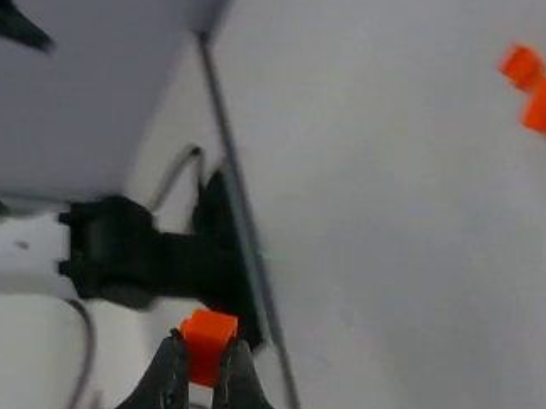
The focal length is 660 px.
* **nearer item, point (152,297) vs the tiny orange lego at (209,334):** The tiny orange lego at (209,334)
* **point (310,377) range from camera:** 0.51 metres
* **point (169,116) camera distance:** 0.85 metres
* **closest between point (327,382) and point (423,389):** Point (423,389)
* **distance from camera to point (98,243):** 0.53 metres
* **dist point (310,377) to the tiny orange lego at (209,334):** 0.39 metres
